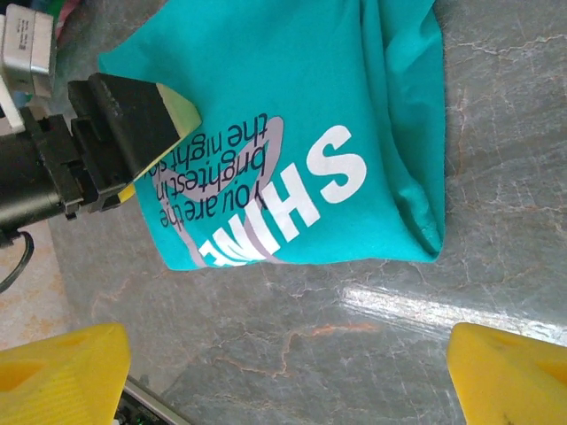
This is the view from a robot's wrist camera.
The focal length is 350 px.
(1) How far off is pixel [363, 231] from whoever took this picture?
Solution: 154 millimeters, roughly.
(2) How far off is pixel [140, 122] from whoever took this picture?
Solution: 199 millimeters, roughly.
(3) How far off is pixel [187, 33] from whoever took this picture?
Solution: 209 millimeters, roughly.
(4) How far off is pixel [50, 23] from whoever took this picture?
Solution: 208 millimeters, roughly.
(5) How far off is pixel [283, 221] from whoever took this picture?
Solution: 178 millimeters, roughly.
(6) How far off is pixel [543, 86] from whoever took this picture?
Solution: 142 millimeters, roughly.
